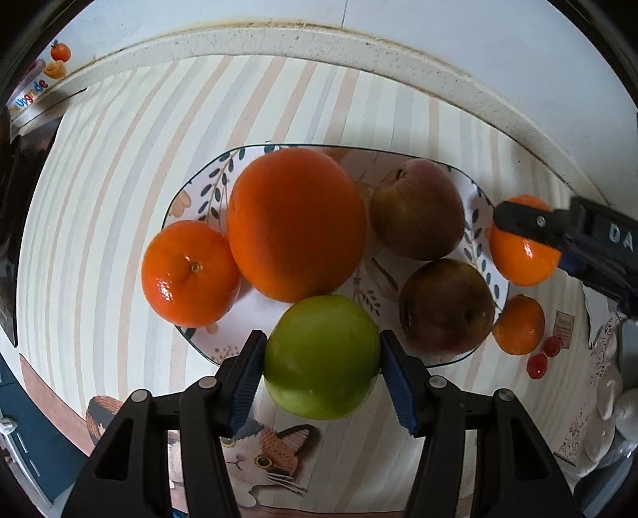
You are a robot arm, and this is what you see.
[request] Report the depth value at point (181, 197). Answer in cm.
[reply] 14.8 centimeters
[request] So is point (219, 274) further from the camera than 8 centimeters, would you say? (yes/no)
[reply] yes
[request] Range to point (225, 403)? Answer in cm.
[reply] 6.5 centimeters
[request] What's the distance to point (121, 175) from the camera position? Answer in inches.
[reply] 6.7 inches
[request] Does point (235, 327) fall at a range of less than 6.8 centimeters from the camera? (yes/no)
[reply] no
